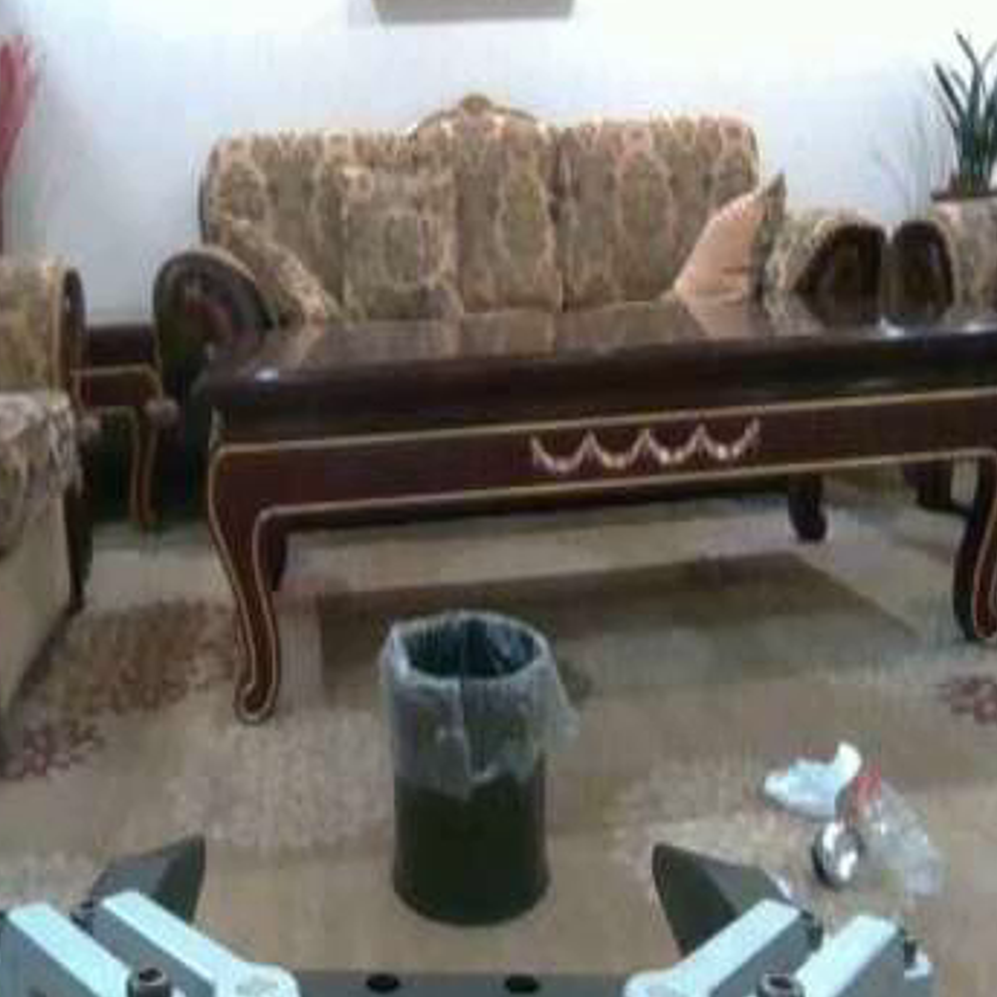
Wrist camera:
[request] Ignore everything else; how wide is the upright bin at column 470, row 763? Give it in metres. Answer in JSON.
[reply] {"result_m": 0.208}
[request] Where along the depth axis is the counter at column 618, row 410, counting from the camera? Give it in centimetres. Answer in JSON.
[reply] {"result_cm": 177.5}
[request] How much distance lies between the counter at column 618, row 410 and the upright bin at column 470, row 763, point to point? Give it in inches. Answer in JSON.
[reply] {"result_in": 30.7}
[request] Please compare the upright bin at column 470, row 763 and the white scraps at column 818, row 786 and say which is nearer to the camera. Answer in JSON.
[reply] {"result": "upright bin"}
